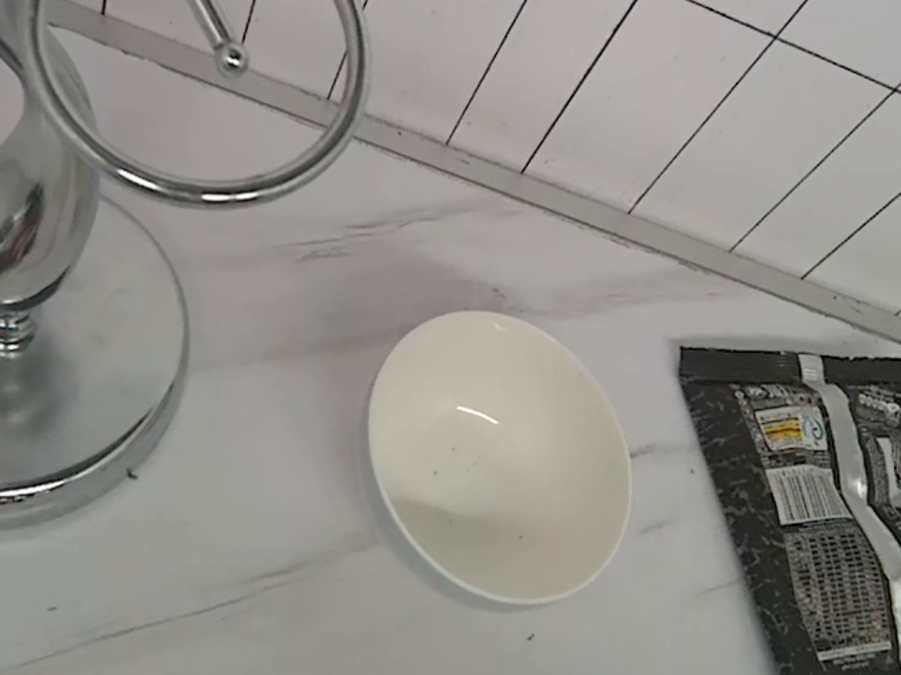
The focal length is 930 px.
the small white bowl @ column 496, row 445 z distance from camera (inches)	17.2
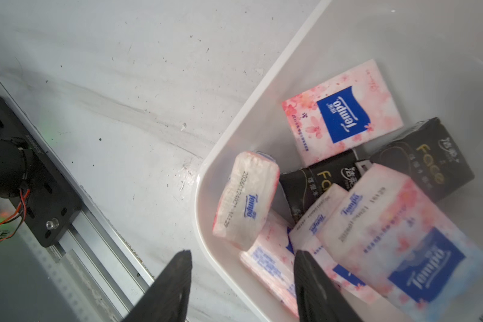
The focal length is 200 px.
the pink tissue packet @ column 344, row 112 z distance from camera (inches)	6.0
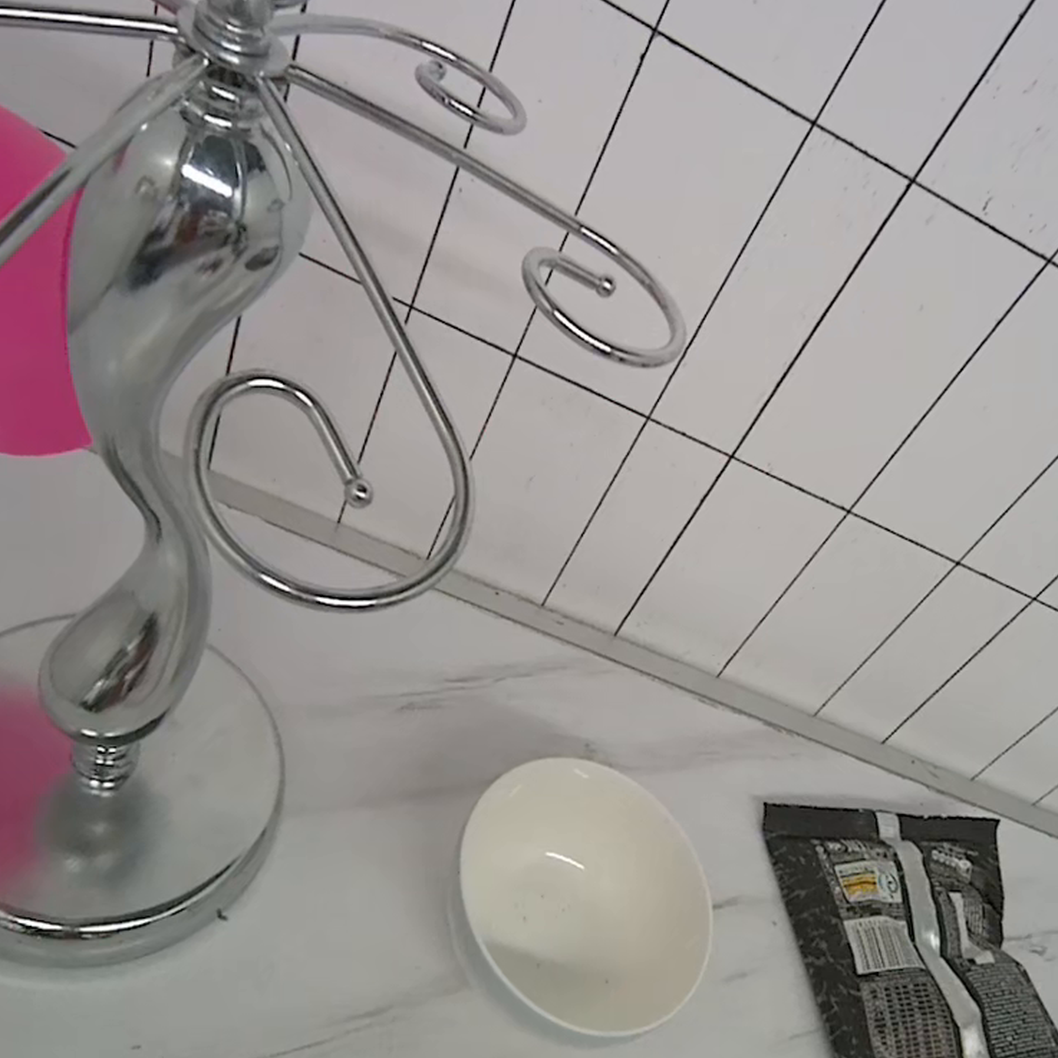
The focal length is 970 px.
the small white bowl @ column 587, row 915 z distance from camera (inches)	18.0
